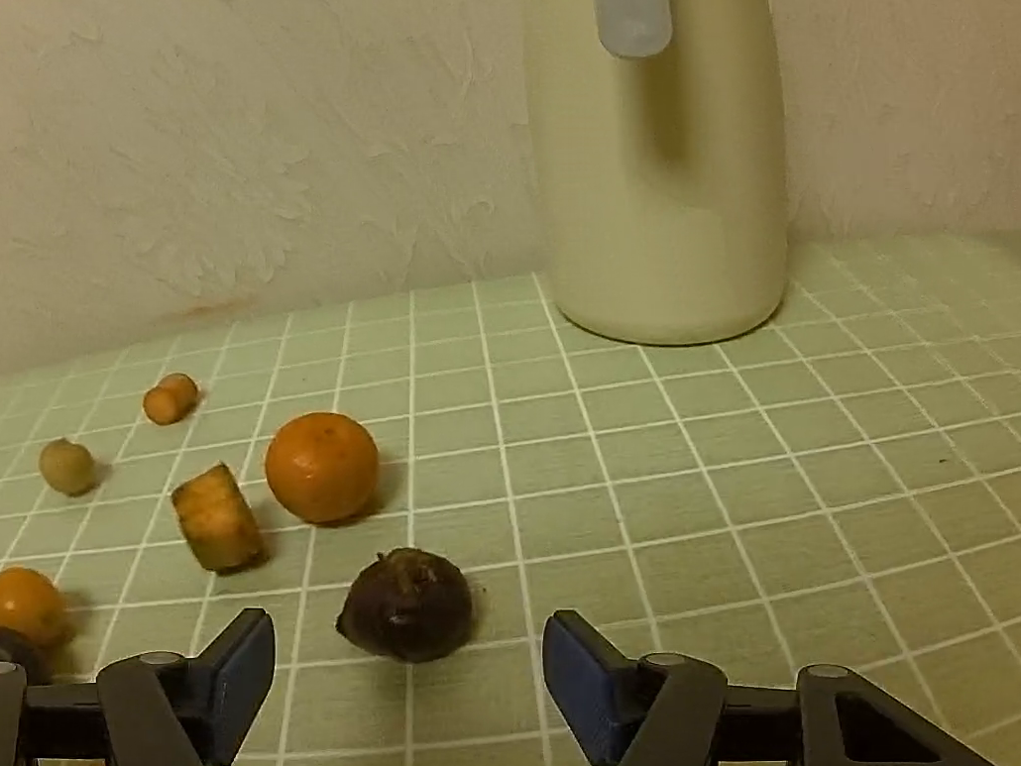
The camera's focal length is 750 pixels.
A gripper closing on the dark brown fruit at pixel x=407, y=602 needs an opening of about 3.9 cm.
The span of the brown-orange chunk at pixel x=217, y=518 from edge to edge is 2.6 cm.
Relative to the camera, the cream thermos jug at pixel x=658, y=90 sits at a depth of 27.2 cm.
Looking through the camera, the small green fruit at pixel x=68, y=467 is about 32.3 cm away.
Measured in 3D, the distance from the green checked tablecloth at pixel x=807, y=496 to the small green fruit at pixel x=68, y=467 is 31.5 cm.
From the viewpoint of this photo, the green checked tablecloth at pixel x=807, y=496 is 24.3 cm away.
